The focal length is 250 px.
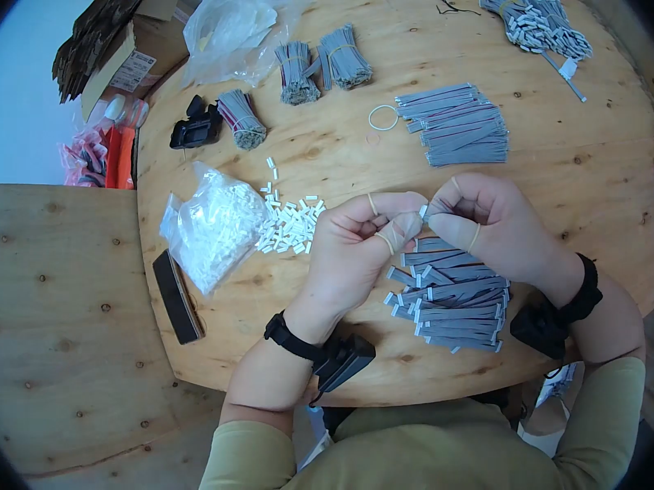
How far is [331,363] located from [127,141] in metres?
0.678

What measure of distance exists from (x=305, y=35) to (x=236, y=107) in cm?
15.5

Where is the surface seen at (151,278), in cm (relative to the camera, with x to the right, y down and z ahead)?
(-36.9, 7.3, 43.1)

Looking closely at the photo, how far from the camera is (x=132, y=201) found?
0.435 metres

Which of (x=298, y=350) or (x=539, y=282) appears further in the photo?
(x=298, y=350)

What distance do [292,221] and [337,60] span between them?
0.198 metres

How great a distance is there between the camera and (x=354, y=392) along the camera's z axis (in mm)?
272

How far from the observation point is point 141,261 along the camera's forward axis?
0.435m

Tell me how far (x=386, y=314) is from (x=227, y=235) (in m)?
0.202

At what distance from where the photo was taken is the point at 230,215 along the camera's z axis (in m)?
0.279

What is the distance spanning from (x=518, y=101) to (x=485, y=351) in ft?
0.914

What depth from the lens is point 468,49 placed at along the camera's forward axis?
0.198 metres

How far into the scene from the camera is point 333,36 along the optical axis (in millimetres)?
224

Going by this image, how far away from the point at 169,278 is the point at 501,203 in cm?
45.9

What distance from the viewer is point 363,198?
0.190 m

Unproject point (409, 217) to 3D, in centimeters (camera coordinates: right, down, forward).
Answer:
(6.2, -2.1, 18.1)

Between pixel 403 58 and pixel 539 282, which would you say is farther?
pixel 403 58

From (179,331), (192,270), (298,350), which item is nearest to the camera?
(298,350)

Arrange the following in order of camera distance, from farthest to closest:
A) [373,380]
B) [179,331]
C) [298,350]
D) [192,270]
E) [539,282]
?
[179,331] → [192,270] → [373,380] → [298,350] → [539,282]

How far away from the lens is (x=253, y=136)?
0.284 metres

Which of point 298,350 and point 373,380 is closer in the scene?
point 298,350

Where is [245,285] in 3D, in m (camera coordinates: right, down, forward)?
(-0.109, 0.055, 0.323)

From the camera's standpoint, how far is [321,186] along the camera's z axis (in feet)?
0.908
